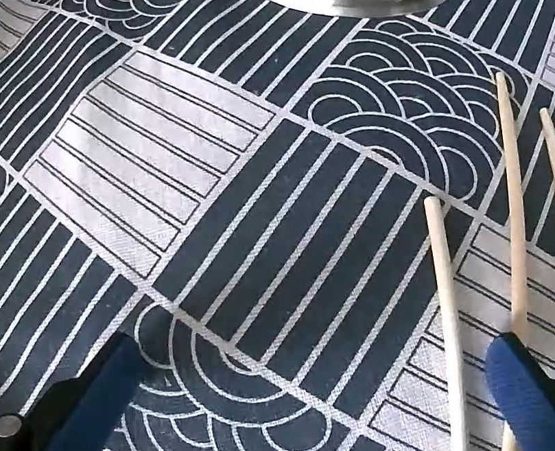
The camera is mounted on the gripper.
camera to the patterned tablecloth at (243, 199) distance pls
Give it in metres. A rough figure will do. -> The depth is 0.13 metres.
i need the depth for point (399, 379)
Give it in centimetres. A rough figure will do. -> 11 centimetres.
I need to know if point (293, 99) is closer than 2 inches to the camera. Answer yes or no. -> No
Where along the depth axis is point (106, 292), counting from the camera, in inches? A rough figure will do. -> The depth is 5 inches.
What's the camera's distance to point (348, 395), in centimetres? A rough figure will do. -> Around 11 centimetres.
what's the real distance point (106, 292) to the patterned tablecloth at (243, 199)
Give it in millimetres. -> Just about 53 millimetres.
